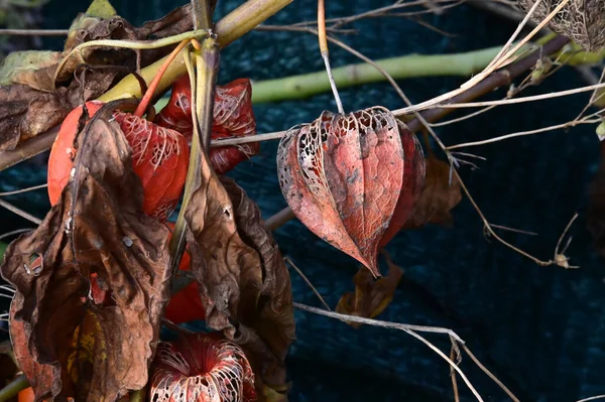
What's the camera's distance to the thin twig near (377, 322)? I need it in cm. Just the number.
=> 40.8
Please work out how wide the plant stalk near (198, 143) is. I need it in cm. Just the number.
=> 0.5
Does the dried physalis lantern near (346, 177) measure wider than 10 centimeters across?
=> nope
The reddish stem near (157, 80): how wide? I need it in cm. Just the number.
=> 0.2
